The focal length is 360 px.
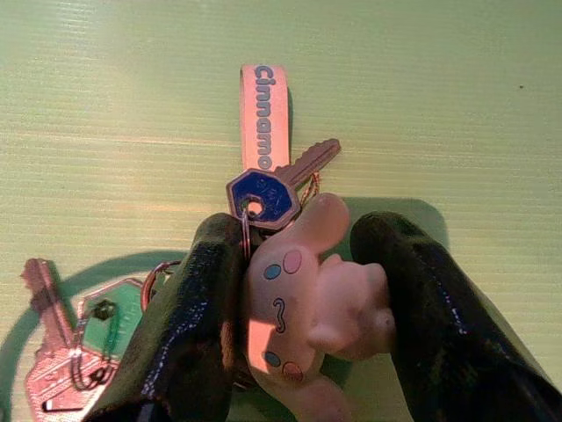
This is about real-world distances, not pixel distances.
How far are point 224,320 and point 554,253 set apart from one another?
4.66 inches

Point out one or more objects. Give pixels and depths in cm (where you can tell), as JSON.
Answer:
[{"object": "ring", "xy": [148, 280]}, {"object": "pink strap", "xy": [266, 114], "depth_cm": 11.6}, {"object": "blue-headed key", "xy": [262, 193], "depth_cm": 10.7}, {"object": "pink plush charm", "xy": [303, 300], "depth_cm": 7.7}]

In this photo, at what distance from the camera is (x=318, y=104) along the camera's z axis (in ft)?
0.439

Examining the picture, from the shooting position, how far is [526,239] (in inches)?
4.83

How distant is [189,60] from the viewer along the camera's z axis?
13.5 cm

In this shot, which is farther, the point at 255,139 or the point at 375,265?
the point at 255,139

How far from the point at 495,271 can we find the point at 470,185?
0.031m

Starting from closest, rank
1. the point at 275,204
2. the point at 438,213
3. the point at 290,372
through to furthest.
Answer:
the point at 290,372 → the point at 275,204 → the point at 438,213

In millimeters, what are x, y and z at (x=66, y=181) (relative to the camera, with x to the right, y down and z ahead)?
(-72, -9, 117)

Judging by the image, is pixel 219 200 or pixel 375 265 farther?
pixel 219 200

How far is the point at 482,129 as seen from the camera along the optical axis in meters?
0.135

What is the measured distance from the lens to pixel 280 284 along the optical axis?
78mm

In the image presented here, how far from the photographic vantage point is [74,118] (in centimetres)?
12.5

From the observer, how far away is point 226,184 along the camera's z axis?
120mm

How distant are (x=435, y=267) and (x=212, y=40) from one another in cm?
11.9

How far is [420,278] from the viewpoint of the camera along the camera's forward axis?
70 mm

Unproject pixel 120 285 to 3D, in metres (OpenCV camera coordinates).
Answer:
(-0.047, 0.022, 0.102)

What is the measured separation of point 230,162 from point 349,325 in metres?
0.072
